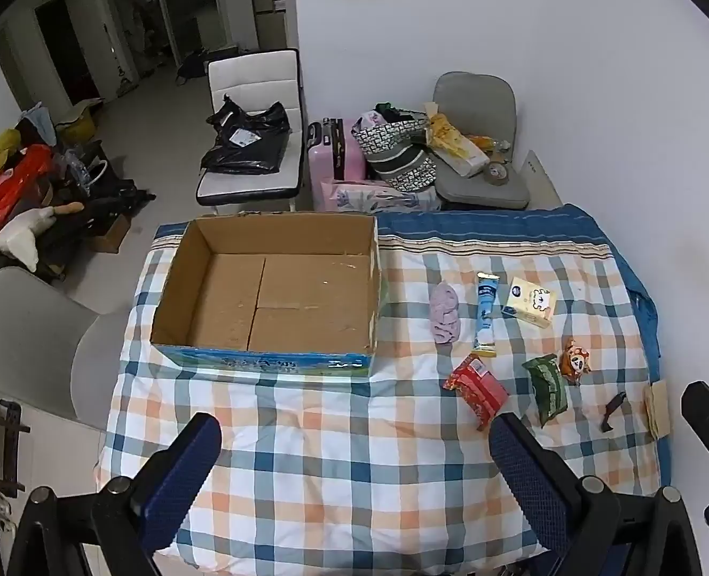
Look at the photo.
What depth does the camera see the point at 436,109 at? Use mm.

about 1301 millimeters

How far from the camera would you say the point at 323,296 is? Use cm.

about 61.6 centimeters

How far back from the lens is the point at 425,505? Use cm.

about 42.4 centimeters

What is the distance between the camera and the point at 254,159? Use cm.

about 127.3 centimeters

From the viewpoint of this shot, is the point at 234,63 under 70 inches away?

yes

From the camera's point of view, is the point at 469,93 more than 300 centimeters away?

no

